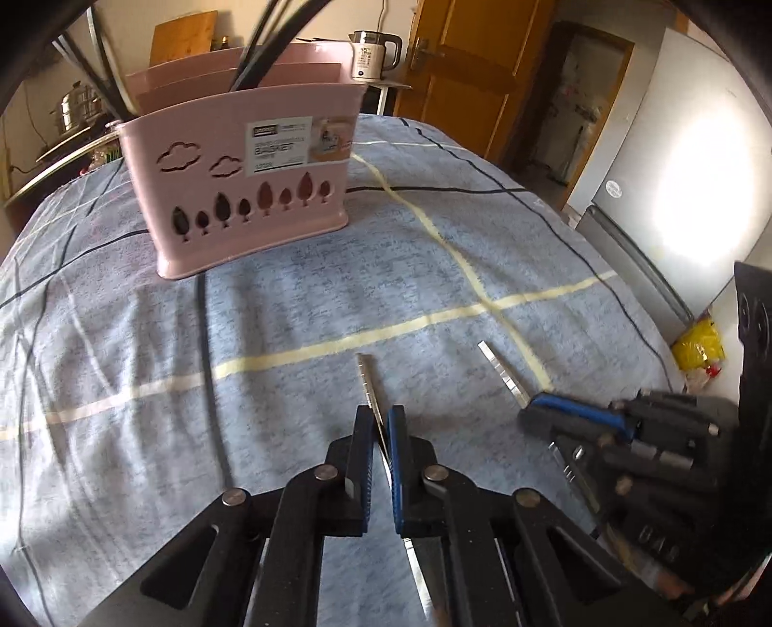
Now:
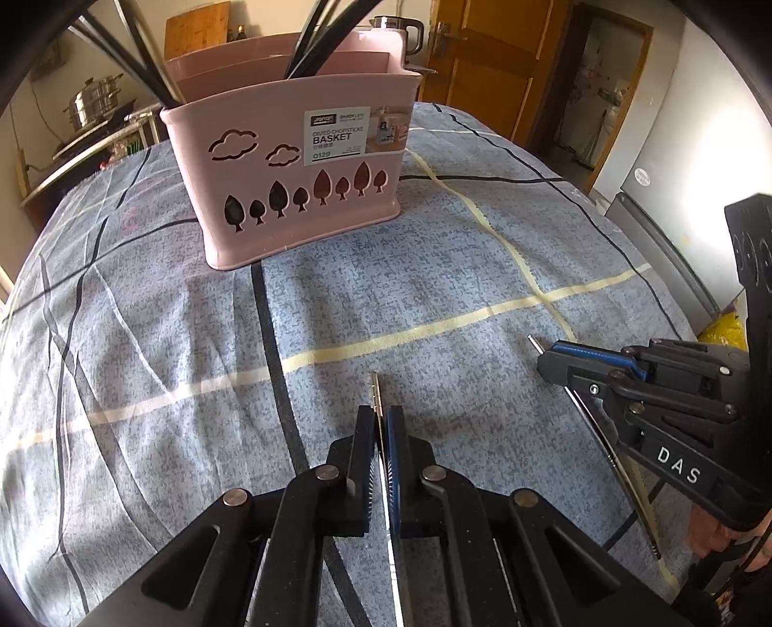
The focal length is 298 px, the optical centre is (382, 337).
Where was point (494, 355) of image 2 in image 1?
[430, 365]
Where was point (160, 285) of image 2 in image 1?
[113, 293]
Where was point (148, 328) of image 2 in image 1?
[100, 333]
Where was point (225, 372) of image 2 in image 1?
[162, 377]
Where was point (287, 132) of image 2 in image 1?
[230, 143]
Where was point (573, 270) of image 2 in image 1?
[527, 278]
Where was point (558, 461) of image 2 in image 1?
[502, 476]
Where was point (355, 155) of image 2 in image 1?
[298, 165]
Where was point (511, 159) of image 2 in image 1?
[472, 171]
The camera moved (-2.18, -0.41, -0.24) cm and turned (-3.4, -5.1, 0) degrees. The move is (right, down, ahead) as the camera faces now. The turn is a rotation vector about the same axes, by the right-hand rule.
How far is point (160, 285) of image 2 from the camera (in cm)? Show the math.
Same point in image 1: (113, 293)
Lens distortion: too large to triangulate
Estimated depth ≈ 15.1 cm
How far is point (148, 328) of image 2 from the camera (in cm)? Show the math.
Same point in image 1: (100, 333)
Lens distortion: too large to triangulate
Estimated depth ≈ 13.5 cm
